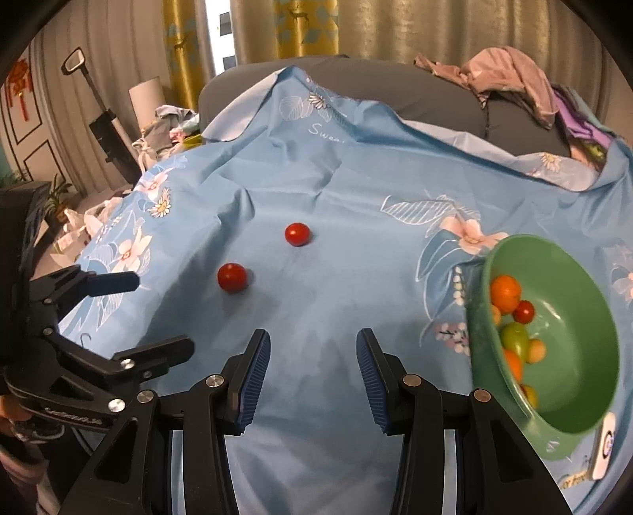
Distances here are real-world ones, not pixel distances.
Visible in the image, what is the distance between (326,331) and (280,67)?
619 millimetres

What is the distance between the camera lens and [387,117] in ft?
1.402

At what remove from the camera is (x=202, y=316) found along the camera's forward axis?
0.756ft

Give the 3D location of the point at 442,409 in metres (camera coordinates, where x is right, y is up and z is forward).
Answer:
(0.039, -0.042, 0.059)

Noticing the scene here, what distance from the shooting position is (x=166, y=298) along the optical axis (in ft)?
0.686

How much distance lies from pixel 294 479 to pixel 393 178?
41.1cm

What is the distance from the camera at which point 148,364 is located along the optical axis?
99mm

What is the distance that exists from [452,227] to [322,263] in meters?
0.161

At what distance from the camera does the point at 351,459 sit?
13.5cm

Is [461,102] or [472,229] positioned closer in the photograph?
[472,229]

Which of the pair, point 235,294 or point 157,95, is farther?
point 157,95

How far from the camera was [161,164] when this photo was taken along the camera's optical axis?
0.469 m

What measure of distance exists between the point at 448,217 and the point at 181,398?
1.009 ft

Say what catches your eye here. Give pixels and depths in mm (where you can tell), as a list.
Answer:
- green bowl [578, 396]
- grey sofa [376, 83]: 415 mm

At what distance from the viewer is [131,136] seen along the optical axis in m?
0.919

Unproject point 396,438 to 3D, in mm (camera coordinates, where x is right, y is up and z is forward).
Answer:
(61, -125, 144)

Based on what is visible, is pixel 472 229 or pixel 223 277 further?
pixel 472 229

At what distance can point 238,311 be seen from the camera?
0.766 feet
